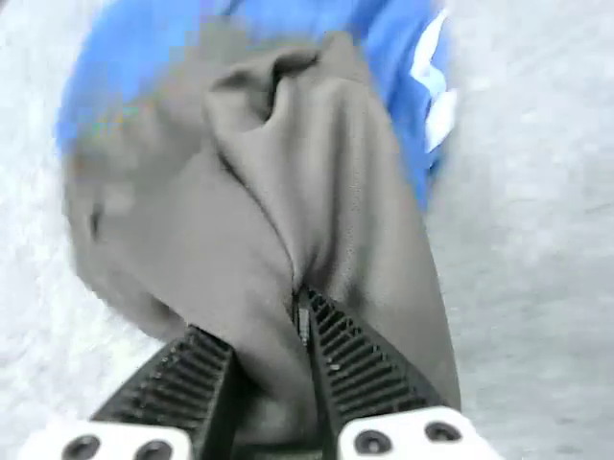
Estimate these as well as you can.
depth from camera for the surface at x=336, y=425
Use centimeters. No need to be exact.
8 cm.
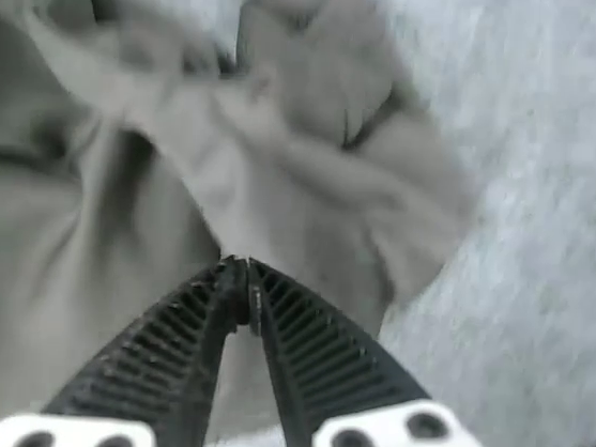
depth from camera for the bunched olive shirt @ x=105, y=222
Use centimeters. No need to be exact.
16 cm.
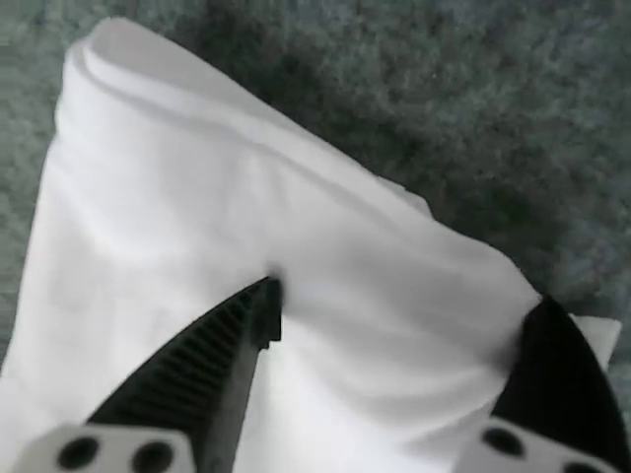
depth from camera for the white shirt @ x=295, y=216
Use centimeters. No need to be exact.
11 cm.
